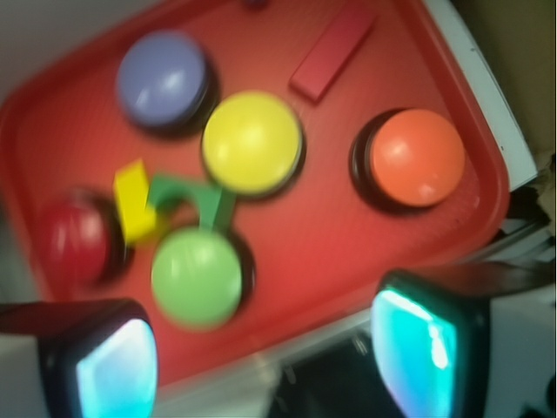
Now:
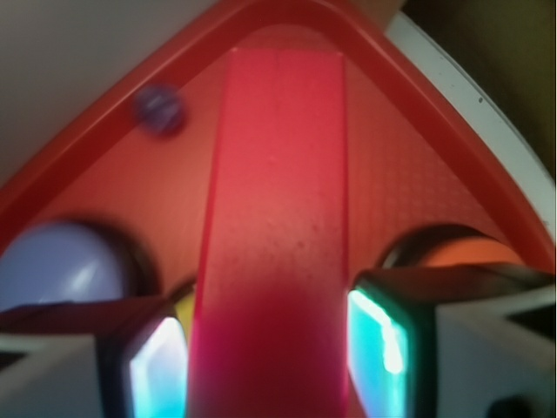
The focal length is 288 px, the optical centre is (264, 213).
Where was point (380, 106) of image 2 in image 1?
[398, 31]
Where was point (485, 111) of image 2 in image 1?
[474, 59]
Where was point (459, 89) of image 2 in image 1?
[459, 38]
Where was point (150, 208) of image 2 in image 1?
[230, 54]
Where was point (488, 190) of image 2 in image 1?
[455, 102]
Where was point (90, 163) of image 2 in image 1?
[199, 18]
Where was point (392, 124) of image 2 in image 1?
[402, 45]
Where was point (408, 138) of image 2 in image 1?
[411, 56]
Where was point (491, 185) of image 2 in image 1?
[457, 99]
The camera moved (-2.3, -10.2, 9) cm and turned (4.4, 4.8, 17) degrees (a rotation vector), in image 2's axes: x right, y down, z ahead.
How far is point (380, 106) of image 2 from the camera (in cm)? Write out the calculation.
Same point in image 1: (398, 31)
Lens distortion: too large to triangulate
Estimated depth: about 17.5 cm
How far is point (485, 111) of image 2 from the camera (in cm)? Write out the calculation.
Same point in image 1: (474, 59)
Lens distortion: too large to triangulate
Estimated depth: about 18.2 cm
